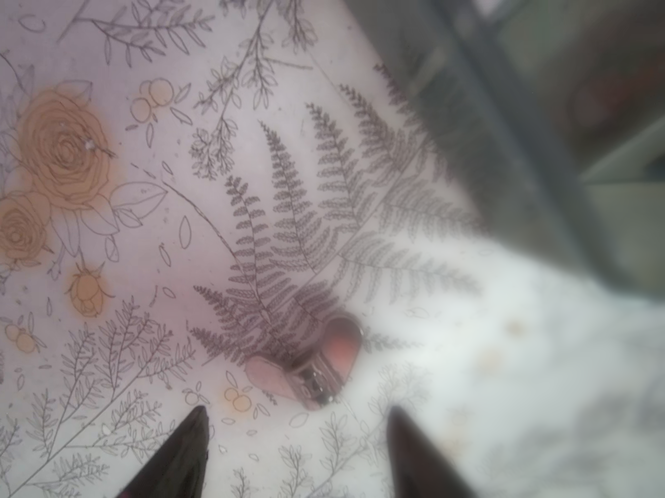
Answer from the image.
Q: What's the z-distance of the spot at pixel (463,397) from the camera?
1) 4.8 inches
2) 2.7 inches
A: 1
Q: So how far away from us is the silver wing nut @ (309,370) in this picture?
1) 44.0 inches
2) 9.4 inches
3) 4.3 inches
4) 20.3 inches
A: 3
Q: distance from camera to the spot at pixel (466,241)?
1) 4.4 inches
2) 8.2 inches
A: 1
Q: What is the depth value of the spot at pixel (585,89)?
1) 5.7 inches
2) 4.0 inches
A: 2
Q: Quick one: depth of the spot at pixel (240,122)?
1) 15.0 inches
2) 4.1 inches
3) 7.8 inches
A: 2
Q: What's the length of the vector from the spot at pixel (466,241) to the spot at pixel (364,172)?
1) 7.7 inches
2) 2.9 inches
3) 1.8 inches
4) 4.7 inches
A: 3
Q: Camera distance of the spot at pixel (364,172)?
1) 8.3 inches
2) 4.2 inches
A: 2
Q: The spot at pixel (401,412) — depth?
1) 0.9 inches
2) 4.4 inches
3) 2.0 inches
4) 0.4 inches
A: 2
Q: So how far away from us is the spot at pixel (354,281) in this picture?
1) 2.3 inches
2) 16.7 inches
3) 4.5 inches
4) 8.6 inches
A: 3
